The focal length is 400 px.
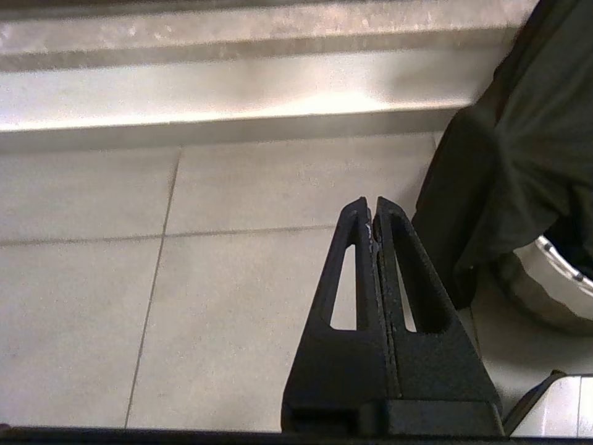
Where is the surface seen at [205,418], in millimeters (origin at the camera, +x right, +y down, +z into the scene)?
(-159, 347, 716)

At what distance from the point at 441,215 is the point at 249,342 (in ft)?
1.41

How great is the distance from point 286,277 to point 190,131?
1.397 feet

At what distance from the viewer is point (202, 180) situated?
950 millimetres

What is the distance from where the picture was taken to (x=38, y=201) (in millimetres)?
982

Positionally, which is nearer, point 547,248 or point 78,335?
point 547,248

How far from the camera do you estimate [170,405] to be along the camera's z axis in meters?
0.73

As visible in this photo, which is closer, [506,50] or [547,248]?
[547,248]

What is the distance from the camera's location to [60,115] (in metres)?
0.96

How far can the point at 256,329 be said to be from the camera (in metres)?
0.77

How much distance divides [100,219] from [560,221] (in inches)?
35.25

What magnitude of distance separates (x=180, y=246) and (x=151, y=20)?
0.45 meters

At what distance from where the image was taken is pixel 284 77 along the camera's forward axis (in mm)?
846

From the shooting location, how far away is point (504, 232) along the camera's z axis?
0.42m

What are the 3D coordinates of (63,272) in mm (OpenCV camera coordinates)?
(-488, 105, 887)

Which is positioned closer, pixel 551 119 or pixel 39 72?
pixel 551 119

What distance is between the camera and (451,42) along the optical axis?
2.373 feet
